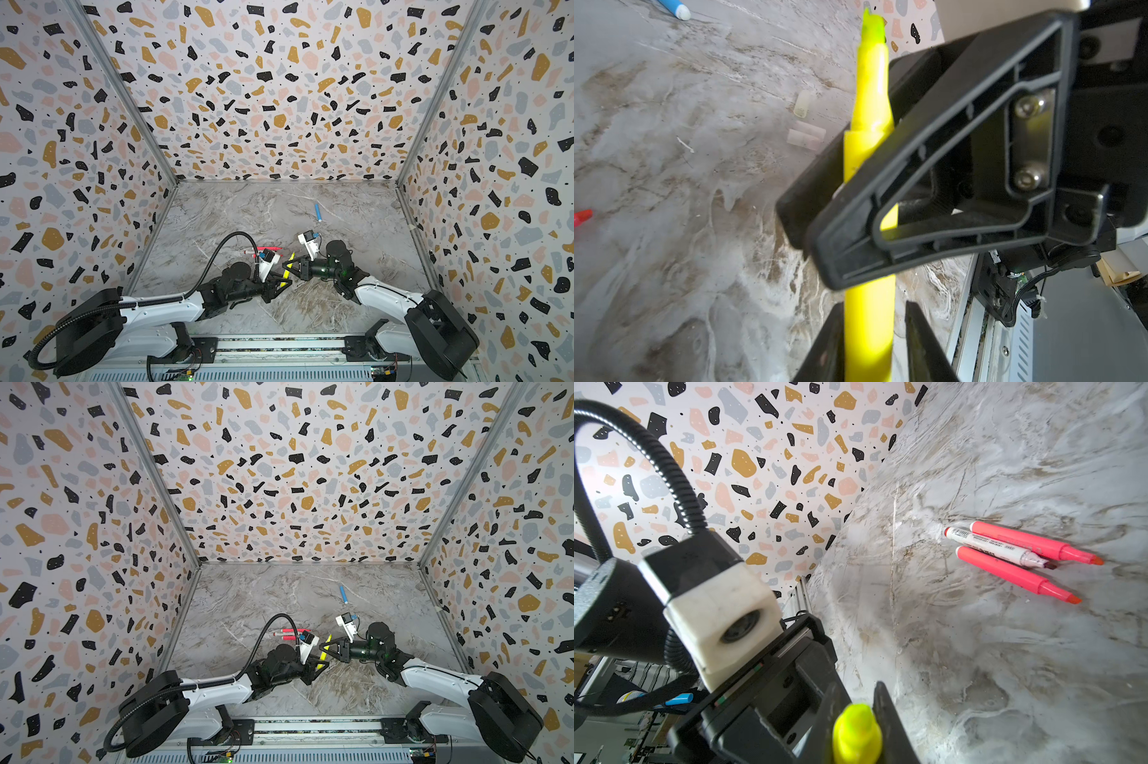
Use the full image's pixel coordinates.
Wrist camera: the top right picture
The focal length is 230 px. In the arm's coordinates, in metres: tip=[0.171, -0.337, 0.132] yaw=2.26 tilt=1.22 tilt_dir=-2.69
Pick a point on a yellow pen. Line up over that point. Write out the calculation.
Yellow pen: pixel (869, 87)
Going straight down, the gripper lands at: (790, 354)
Error right in the image ≈ -0.040 m (measured parallel to the ground, though from here the point appears right of the landing spot)
Error up in the image ≈ 0.038 m
Image right, in the arm's axes = (cos(yaw), sin(yaw)) = (cos(2.26), sin(2.26)) = (-0.636, 0.772)
Image up, in the arm's axes = (-sin(yaw), cos(yaw)) = (-0.772, -0.636)
Move = error right · image right + error up · image up = -0.040 · (-0.636, 0.772) + 0.038 · (-0.772, -0.636) = (-0.004, -0.055) m
New position = tip + move = (0.171, -0.337) + (-0.004, -0.055) = (0.167, -0.392) m
Length of the move = √((-0.004)² + (-0.055)²) = 0.055 m
Lined up already (within 0.02 m)? 0.055 ≥ 0.02, so no
